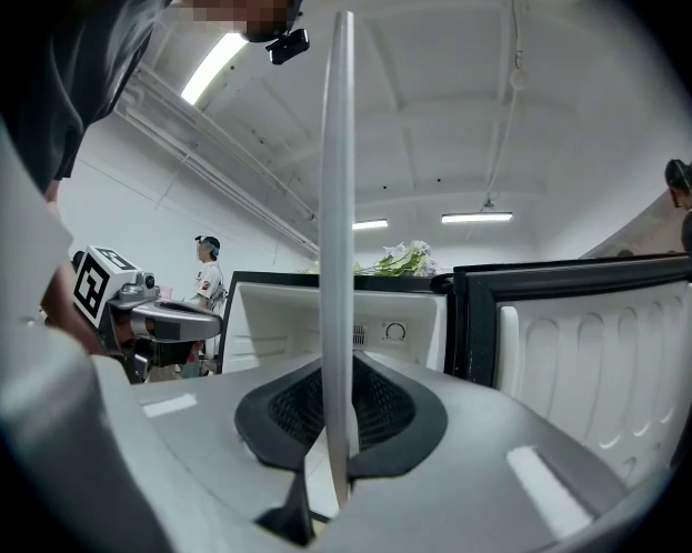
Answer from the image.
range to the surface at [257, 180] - 121.8 inches
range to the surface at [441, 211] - 146.3 inches
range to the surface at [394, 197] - 148.5 inches
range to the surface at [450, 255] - 159.7 inches
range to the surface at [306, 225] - 178.0 inches
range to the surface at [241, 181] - 109.7 inches
